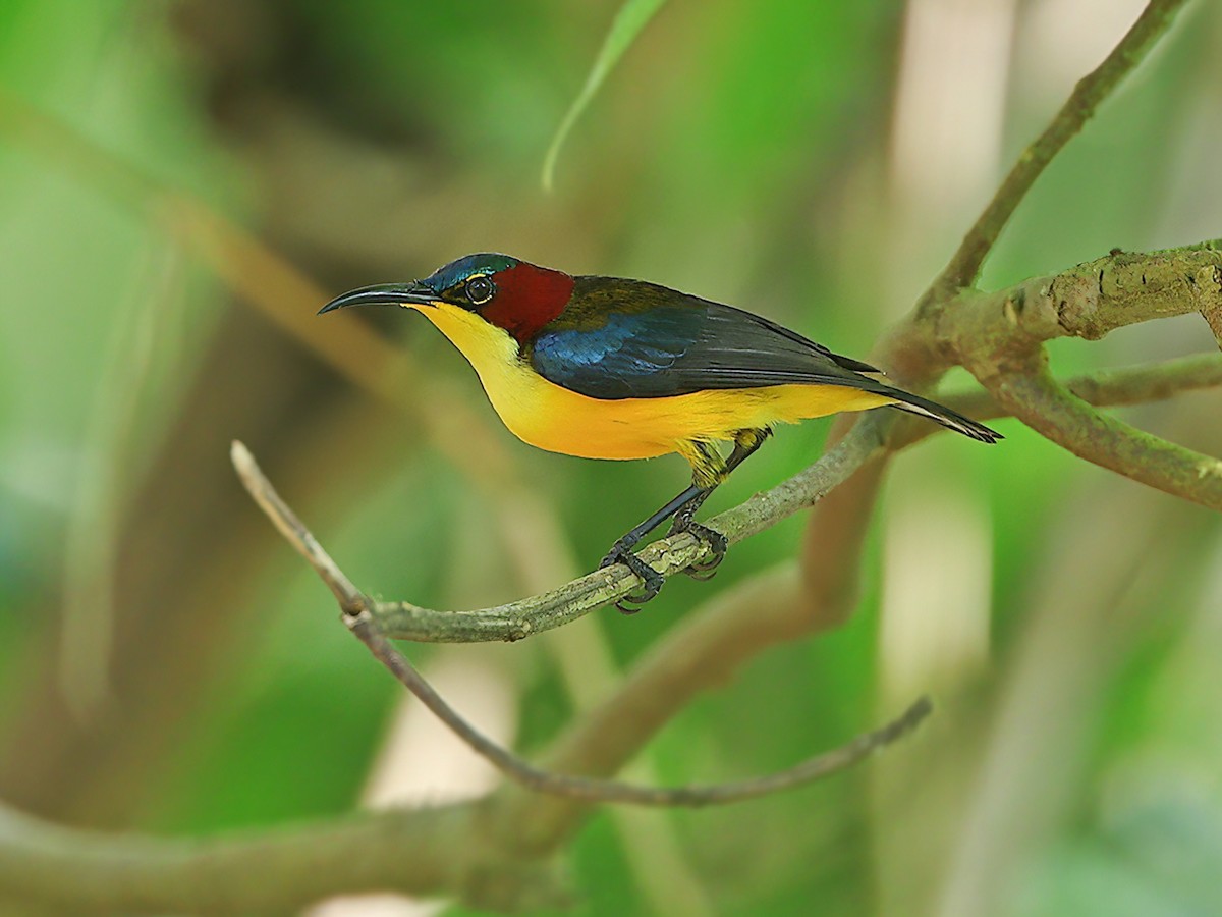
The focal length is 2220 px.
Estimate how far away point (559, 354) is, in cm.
33.5
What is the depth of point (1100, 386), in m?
0.32
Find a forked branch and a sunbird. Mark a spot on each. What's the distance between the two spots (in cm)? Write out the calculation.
Forked branch: at (495, 751), depth ≈ 34.3 cm
Sunbird: at (636, 375), depth ≈ 32.5 cm
Gap across the image ≈ 6.1 cm
Depth gap = 34.3 - 32.5 = 1.8 cm
Straight-line distance = √(gap across the image² + depth gap²) = √(6.1² + 1.8²) = 6.4 cm
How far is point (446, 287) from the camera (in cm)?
34.6
